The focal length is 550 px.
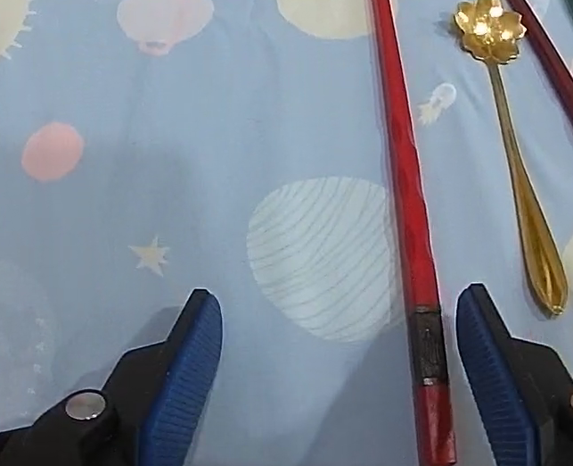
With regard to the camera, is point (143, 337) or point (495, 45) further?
point (495, 45)

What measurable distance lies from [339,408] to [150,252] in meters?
0.060

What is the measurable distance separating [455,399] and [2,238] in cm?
12.3

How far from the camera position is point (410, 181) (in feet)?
0.488

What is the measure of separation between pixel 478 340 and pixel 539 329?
4.0cm

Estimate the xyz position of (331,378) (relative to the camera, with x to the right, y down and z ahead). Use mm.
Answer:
(10, 34, 124)

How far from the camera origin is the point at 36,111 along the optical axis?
0.155 metres

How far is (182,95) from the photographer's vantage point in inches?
6.34

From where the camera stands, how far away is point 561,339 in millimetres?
130

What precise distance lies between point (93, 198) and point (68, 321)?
35 millimetres

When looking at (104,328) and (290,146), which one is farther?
(290,146)

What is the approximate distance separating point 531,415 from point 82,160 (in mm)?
129

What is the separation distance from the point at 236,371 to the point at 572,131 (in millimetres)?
132

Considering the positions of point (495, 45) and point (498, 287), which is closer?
point (498, 287)

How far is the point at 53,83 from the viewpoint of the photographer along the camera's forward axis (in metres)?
0.161

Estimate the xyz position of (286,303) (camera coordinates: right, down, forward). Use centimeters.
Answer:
(0.0, 1.7, 13.3)

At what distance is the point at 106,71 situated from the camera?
0.164m

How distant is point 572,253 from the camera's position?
0.142 m

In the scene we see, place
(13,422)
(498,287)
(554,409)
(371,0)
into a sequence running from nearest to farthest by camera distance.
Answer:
1. (554,409)
2. (13,422)
3. (498,287)
4. (371,0)

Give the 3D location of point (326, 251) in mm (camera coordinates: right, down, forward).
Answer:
(10, 5, 140)

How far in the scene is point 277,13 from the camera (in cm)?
18.2

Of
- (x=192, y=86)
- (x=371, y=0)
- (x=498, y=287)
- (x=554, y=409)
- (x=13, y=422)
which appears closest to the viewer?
(x=554, y=409)

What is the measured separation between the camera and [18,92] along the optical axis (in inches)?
6.23
